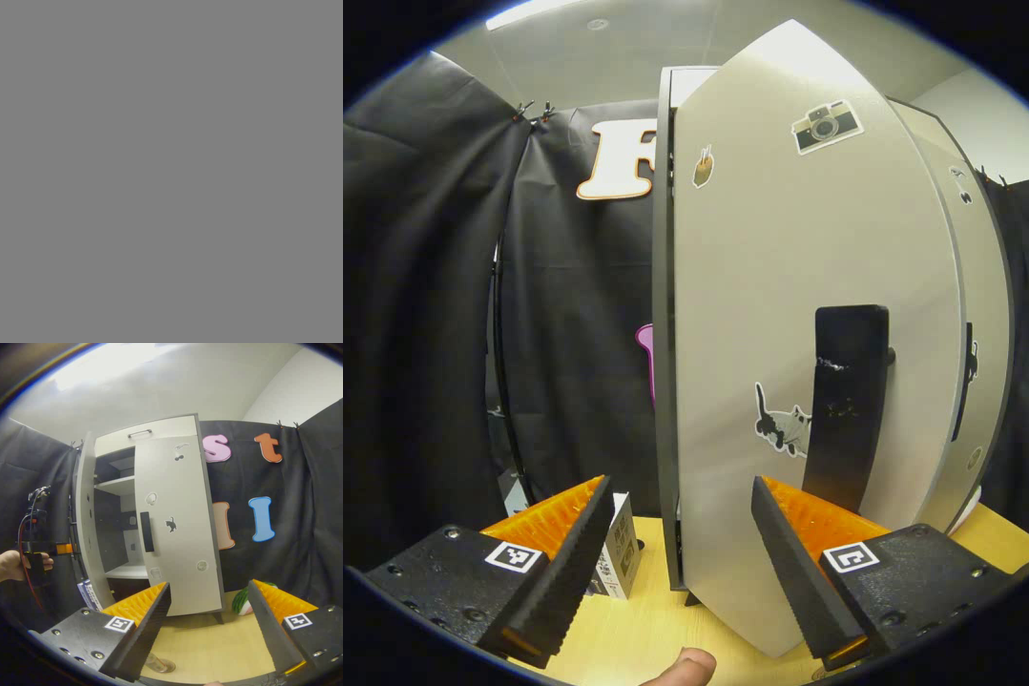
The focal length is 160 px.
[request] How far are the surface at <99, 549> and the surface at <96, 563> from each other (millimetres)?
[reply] 77 mm.
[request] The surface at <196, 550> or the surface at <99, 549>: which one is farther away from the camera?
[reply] The surface at <99, 549>.
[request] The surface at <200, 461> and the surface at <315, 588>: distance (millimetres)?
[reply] 1246 mm.
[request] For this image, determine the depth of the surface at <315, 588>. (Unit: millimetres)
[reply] 638 mm.
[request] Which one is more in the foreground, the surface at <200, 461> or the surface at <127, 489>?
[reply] The surface at <200, 461>.
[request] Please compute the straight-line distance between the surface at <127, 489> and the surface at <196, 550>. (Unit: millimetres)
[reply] 474 mm.
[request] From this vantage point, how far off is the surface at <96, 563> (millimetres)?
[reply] 552 mm.
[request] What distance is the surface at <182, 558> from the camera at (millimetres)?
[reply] 537 mm.
